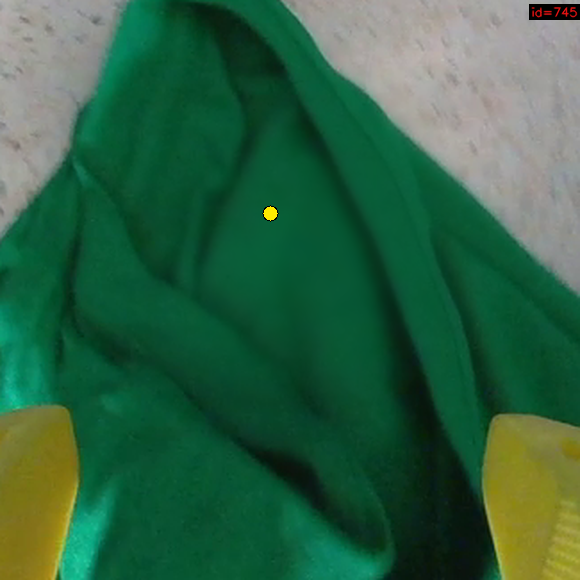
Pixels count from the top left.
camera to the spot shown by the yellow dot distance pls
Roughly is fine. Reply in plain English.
About 20 cm from the camera.

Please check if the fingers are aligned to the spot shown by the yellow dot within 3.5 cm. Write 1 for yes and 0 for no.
1

